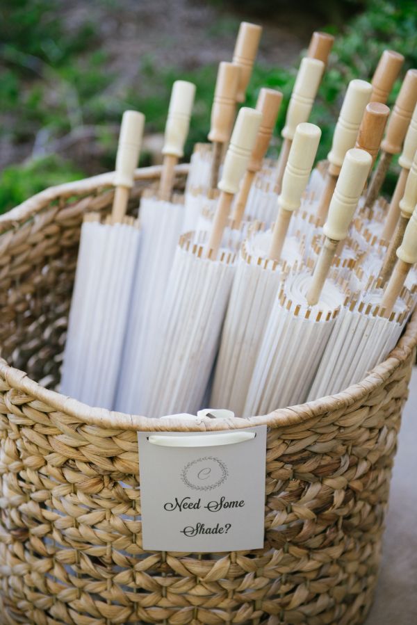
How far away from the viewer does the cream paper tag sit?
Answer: 101.7cm
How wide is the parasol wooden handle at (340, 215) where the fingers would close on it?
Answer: 2.2cm
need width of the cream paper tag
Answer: 12.4cm
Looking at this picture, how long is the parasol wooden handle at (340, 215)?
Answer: 15.8cm
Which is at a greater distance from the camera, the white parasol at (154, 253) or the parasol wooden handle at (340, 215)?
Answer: the white parasol
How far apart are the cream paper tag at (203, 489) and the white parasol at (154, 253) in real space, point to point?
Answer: 40.6cm
